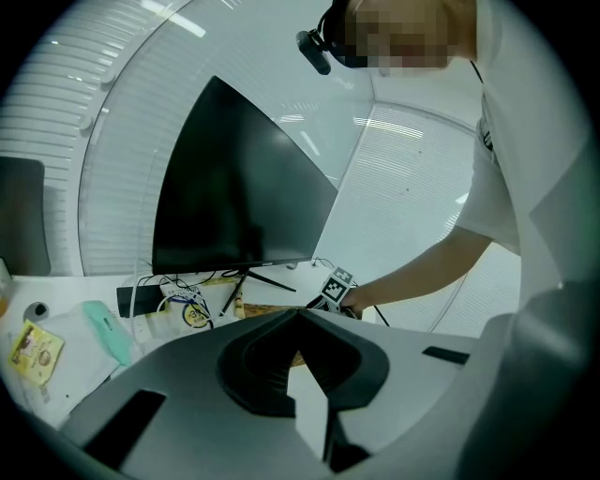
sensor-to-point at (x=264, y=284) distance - 20.2 inches
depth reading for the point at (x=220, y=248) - 11.4 inches
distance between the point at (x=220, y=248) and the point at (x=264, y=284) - 10.7 inches
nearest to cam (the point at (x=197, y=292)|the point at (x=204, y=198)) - the point at (x=204, y=198)
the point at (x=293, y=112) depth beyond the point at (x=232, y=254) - 3.8 inches
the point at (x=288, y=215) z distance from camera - 16.5 inches
